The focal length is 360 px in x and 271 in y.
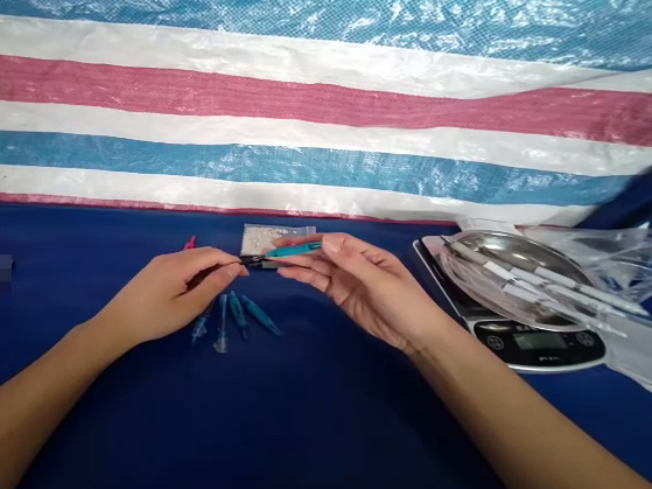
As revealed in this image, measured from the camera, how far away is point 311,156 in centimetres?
48.3

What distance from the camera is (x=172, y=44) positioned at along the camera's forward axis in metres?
0.296

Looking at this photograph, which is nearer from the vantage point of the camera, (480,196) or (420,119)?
(420,119)

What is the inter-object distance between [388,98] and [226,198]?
0.888 ft

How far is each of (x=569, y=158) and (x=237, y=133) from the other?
0.398 metres

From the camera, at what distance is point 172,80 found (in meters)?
0.335

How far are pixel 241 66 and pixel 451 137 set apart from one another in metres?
0.288

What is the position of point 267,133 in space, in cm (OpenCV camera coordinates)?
(-6.9, -18.4, 43.4)

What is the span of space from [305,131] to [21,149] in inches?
15.57

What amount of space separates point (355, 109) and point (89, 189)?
0.402 metres

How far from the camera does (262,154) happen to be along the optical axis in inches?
18.30

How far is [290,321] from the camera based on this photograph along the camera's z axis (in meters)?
0.428

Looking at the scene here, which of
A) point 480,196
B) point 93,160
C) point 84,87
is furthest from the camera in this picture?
point 480,196

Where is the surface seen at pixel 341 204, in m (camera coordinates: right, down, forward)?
(0.022, -0.080, 0.560)

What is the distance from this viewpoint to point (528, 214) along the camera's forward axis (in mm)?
596

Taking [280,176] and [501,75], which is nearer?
[501,75]

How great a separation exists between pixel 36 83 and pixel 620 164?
2.302ft

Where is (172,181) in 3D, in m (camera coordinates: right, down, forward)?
(-0.218, -0.115, 0.484)

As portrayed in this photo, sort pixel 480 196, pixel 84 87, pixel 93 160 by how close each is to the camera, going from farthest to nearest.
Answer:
pixel 480 196, pixel 93 160, pixel 84 87

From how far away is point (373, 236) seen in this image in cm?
60.8

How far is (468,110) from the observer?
42.7 cm

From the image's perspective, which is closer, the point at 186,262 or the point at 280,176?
the point at 186,262

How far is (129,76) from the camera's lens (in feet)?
1.064
